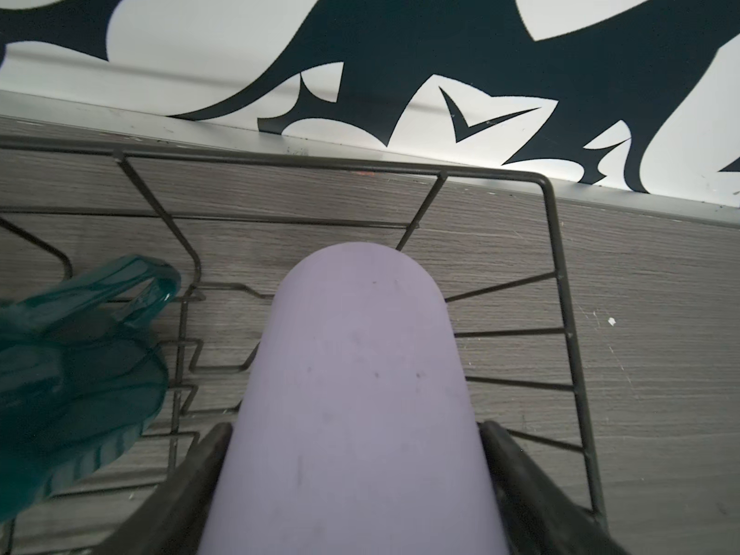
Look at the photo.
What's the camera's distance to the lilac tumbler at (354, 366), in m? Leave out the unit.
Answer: 0.080
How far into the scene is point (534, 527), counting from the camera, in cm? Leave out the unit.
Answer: 6.9
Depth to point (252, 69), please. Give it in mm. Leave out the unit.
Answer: 217
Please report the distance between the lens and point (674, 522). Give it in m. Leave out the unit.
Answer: 0.292
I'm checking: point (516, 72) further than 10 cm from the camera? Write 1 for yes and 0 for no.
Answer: 1
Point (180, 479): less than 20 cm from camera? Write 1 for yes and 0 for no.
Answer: 1
